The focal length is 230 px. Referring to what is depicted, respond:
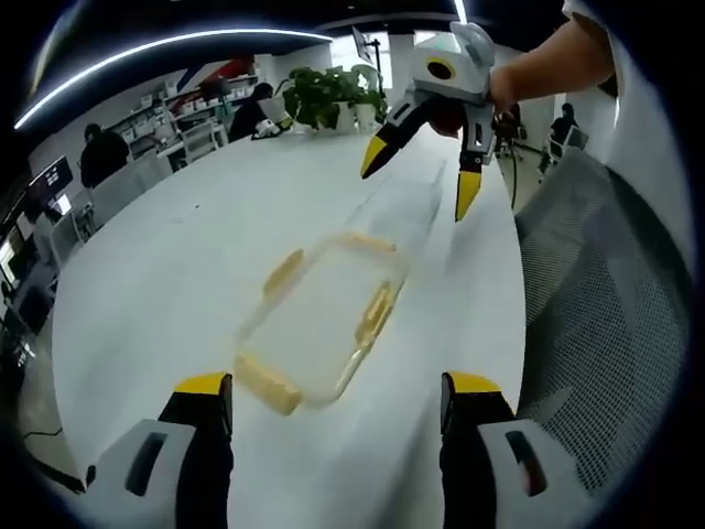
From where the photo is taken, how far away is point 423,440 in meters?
0.124

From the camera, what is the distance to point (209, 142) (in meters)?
2.227

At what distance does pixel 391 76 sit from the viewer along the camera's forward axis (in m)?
3.668

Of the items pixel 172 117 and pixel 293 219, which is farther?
pixel 172 117

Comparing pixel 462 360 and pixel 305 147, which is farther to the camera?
pixel 305 147

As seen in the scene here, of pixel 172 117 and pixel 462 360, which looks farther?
pixel 172 117

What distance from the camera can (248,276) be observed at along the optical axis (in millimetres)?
256

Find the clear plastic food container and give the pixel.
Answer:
(325, 320)

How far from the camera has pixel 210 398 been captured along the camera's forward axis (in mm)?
75

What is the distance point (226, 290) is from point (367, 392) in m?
0.187

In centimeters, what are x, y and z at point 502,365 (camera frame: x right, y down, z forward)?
(13.5, 8.5, 15.4)

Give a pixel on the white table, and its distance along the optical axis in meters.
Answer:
[165, 254], 0.310 meters

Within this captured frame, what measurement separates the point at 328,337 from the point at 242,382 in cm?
8.5

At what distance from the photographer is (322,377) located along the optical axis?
16.8 centimetres

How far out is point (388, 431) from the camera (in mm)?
133

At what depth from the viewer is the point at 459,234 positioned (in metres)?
0.286

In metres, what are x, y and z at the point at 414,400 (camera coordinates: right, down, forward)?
(0.051, 0.099, 0.147)

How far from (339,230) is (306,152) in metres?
0.420

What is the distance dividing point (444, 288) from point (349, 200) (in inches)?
8.50
